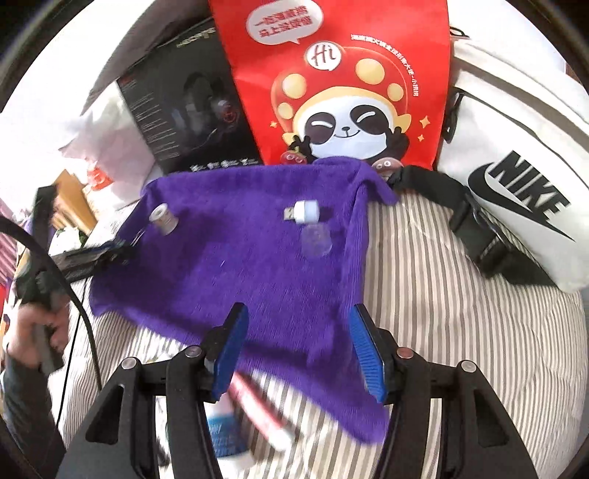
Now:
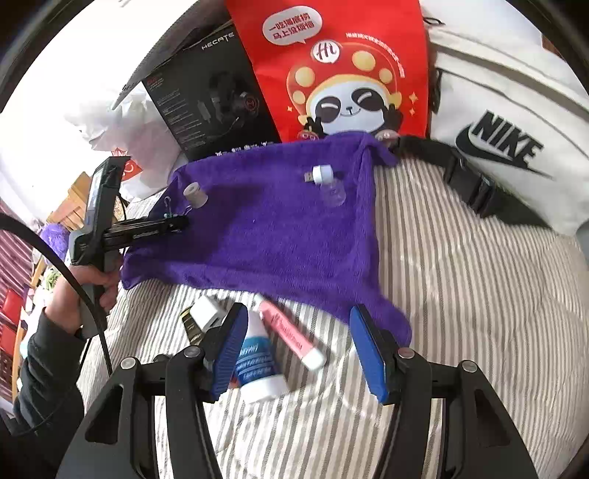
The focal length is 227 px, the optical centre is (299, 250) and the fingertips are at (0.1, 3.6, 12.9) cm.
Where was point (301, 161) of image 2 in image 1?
[282, 191]
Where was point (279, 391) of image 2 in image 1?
[244, 467]
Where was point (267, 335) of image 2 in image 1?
[232, 412]
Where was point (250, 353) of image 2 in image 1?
[213, 433]
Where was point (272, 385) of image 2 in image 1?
[237, 463]
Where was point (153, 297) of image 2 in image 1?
[119, 334]
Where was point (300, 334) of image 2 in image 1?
[267, 412]
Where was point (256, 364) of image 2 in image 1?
[220, 443]
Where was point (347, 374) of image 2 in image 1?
[316, 454]
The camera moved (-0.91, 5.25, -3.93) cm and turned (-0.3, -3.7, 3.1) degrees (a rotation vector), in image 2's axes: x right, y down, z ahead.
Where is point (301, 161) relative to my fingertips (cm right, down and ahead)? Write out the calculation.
Match in image 1: (282, 191)
Lens distortion: too large to triangulate
Estimated depth: about 29.9 cm
Right of the camera: about 0.3 cm
Down from the camera: about -12.3 cm
From the fingertips = (right, down, depth) - fingertips = (0.3, -12.3, 29.9) - (0.1, 3.6, 12.9) = (0.2, -15.9, 17.0) cm
Between the fingers? no
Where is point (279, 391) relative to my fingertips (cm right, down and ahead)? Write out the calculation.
Match in image 1: (244, 467)
Lens distortion: too large to triangulate
Estimated depth: about 14.0 cm
Right of the camera: about -1.4 cm
Down from the camera: about 10.2 cm
From the fingertips = (right, down, depth) - fingertips = (-1.4, 10.2, 14.0) - (0.1, 3.6, 12.9) = (-1.5, 6.6, 1.1) cm
Between the fingers? no
